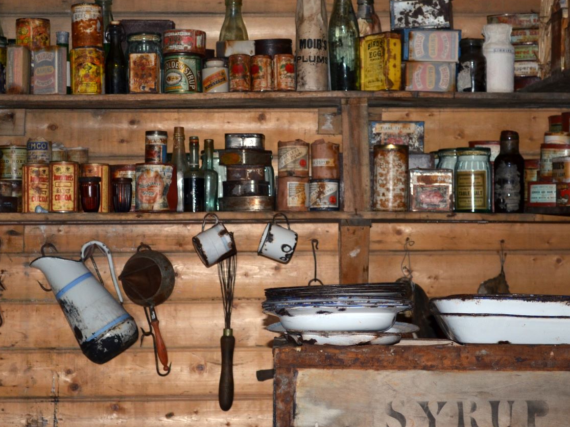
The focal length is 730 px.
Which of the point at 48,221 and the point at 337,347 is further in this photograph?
the point at 48,221

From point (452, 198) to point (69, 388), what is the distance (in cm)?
117

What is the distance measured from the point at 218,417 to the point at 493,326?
99cm

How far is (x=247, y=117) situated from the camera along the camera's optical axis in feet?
6.86

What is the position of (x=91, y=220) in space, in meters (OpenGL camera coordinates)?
(-0.49, -0.02, -1.86)

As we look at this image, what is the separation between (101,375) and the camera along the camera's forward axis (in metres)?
2.06

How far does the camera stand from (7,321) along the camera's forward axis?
206 centimetres

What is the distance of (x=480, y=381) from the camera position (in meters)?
1.33

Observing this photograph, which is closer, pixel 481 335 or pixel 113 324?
pixel 481 335

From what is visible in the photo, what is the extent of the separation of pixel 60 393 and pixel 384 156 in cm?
111

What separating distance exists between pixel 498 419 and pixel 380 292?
0.31 m

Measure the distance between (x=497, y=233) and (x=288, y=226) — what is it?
623 millimetres

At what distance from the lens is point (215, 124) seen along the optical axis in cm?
209

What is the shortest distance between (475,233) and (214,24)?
37.8 inches

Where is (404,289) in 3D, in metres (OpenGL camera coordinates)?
(0.23, -0.15, -1.41)

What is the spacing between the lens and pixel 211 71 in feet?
6.21

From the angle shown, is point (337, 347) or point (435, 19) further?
point (435, 19)

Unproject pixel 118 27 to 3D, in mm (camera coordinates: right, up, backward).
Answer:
(-446, 497, -1962)

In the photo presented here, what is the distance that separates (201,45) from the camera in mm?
1898

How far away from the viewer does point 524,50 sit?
1981 millimetres

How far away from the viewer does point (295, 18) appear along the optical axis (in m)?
1.98
